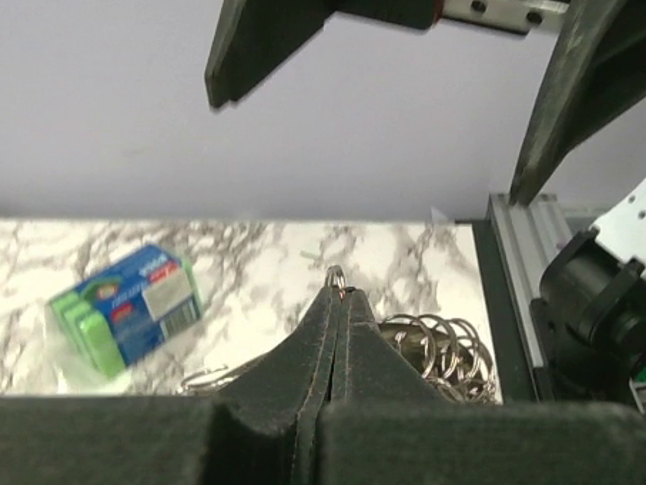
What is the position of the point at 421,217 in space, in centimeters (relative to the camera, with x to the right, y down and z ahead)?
(14.1, -3.6, 79.3)

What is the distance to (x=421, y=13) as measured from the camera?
0.194 meters

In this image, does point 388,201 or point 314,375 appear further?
point 388,201

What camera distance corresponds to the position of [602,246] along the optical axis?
1.409 feet

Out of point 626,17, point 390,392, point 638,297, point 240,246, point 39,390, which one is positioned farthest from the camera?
point 240,246

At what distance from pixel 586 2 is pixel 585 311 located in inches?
13.75

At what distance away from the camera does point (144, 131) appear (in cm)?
75.0

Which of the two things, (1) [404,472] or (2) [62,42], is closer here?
(1) [404,472]

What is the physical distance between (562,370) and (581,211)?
302 mm

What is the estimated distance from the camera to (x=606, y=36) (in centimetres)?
13.2

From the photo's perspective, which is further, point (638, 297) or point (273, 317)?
point (273, 317)

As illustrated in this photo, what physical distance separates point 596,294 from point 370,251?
315 millimetres

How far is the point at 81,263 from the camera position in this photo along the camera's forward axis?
0.707m

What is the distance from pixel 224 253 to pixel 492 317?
33.1cm

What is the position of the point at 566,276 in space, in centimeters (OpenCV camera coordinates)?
(19.8, 2.7, 44.0)

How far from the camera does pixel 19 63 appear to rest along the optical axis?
0.708m

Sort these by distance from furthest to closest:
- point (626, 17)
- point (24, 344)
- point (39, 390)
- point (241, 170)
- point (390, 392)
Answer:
point (241, 170) > point (24, 344) > point (39, 390) > point (626, 17) > point (390, 392)

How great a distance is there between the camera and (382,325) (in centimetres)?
57.8

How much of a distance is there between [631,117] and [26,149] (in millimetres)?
799

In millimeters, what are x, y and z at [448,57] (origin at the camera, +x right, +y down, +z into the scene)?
(148, -218, 645)

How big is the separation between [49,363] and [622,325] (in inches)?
20.99

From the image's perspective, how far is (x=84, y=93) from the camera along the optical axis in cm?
72.4

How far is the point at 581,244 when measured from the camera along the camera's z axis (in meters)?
0.441
